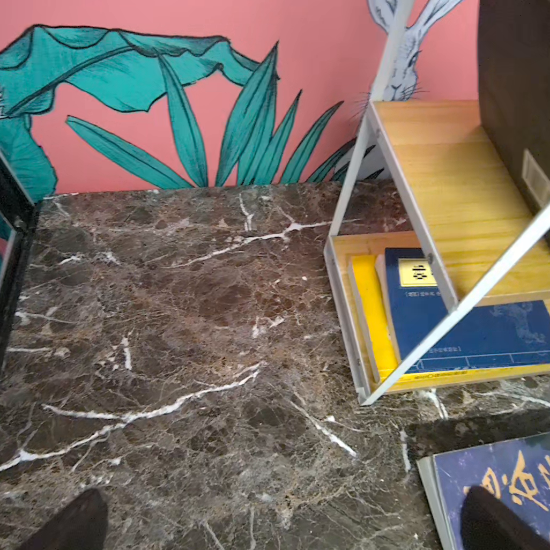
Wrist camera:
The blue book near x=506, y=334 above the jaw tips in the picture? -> yes
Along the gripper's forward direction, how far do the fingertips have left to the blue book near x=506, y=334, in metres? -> 0.269
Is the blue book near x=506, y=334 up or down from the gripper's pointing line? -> down
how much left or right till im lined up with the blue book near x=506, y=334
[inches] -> right 9.5
